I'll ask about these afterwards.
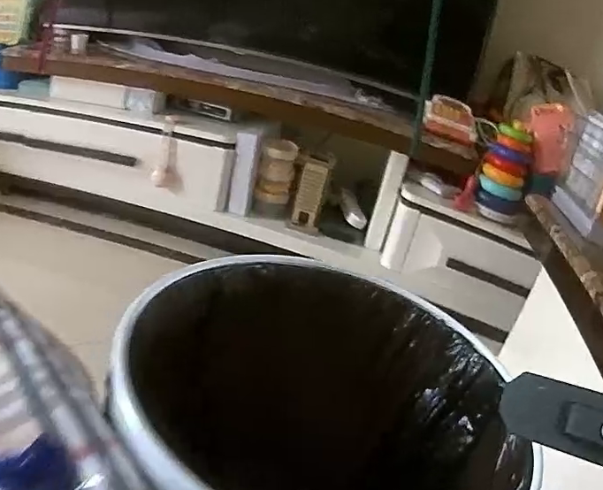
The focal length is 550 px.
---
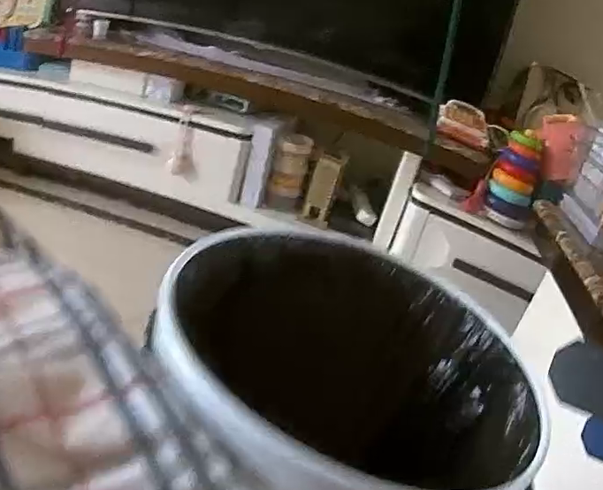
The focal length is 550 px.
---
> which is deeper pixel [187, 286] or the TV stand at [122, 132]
The TV stand at [122, 132]
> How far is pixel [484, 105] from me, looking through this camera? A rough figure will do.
About 1.4 meters
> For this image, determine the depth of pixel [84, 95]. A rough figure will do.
About 1.4 meters
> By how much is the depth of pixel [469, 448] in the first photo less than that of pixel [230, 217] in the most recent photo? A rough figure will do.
1.1 meters
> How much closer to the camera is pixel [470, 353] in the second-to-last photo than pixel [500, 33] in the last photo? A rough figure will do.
1.0 meters
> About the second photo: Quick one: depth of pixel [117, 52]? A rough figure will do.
About 1.3 meters
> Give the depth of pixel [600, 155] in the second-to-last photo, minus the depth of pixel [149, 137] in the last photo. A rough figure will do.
-0.5 meters
